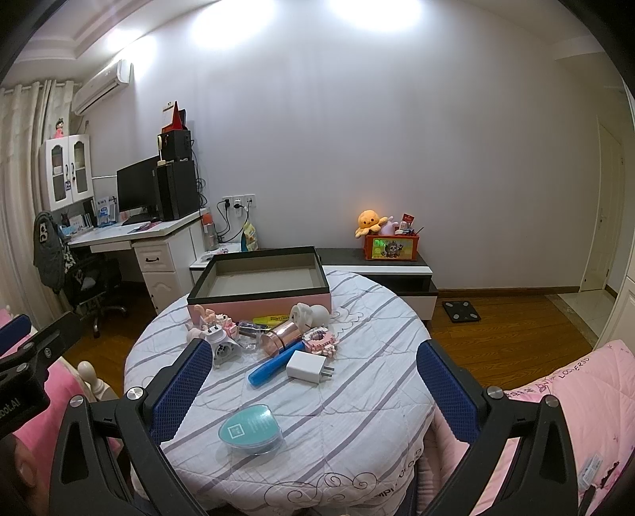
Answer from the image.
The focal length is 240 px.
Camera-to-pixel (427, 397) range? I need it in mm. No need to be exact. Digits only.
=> 275
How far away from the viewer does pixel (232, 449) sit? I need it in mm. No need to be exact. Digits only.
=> 219
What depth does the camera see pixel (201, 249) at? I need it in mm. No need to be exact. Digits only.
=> 1561
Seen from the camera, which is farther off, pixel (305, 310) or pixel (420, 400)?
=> pixel (305, 310)
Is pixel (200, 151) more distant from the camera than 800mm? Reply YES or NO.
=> YES.
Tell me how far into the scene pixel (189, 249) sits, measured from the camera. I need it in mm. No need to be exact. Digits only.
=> 1408
